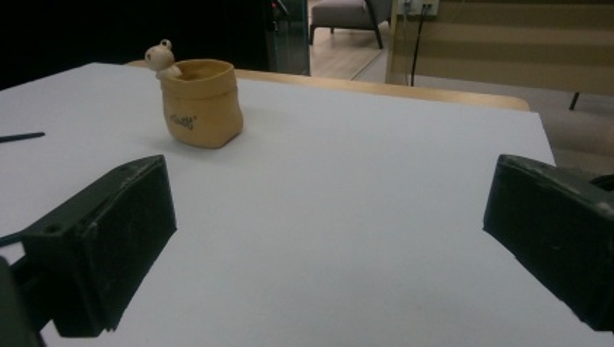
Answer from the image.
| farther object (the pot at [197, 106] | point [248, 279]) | The pot at [197, 106]. |
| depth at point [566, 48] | 123.5 cm. |
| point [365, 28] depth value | 322.3 cm. |
